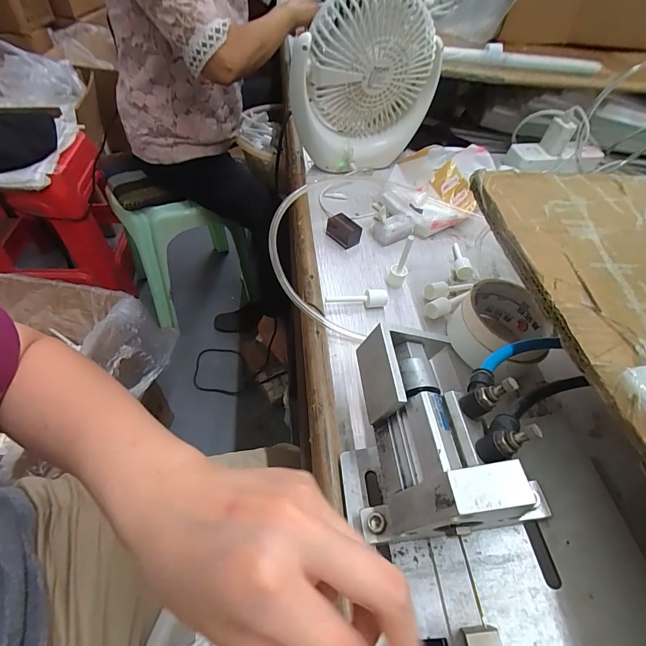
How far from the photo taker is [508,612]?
198 mm

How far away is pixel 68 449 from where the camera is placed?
0.20m

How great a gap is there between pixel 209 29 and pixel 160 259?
585 mm

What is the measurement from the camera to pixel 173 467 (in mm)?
180

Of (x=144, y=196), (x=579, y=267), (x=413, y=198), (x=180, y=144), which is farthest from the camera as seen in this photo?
(x=144, y=196)

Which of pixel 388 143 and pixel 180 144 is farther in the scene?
pixel 180 144

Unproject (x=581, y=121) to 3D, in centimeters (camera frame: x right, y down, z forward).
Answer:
(39.5, -30.8, 55.6)

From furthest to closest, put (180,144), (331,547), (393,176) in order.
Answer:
(180,144), (393,176), (331,547)

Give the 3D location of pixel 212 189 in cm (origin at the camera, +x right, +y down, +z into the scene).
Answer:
(-27.2, -32.9, 89.4)

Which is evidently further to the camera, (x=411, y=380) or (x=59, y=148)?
(x=59, y=148)

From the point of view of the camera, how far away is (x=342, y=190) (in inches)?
20.64

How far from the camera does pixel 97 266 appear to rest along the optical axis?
1122mm

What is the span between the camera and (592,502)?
0.22 m

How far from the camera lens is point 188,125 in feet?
2.58

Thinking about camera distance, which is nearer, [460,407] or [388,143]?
[460,407]

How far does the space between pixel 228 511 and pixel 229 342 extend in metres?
1.07

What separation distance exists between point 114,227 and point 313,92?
120.3cm

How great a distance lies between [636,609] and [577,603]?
27 mm

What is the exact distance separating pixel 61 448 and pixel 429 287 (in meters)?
0.34

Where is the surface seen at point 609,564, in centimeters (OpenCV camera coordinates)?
(15.9, 13.3, 20.1)

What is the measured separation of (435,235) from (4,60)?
1.52m

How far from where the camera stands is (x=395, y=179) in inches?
19.01

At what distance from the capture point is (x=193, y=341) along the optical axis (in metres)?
1.19
